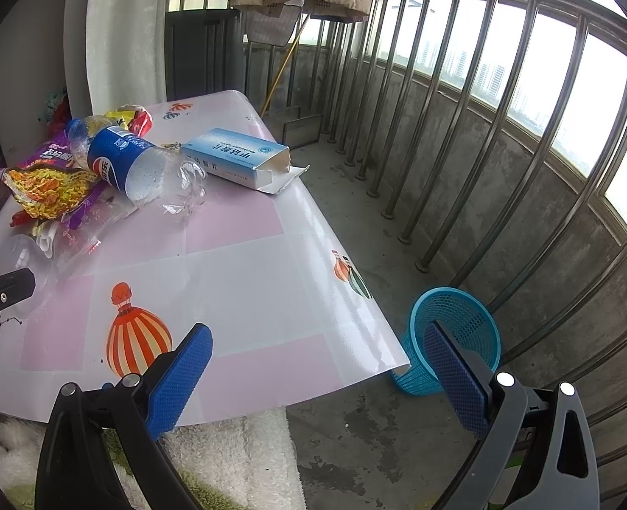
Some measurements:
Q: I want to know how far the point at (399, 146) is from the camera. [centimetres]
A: 99.8 cm
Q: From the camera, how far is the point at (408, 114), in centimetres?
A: 88.6 cm
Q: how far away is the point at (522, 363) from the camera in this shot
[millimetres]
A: 579 mm
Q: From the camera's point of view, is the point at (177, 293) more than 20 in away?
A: No
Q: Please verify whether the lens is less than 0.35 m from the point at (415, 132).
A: No
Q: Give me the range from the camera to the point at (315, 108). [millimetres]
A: 1659 mm
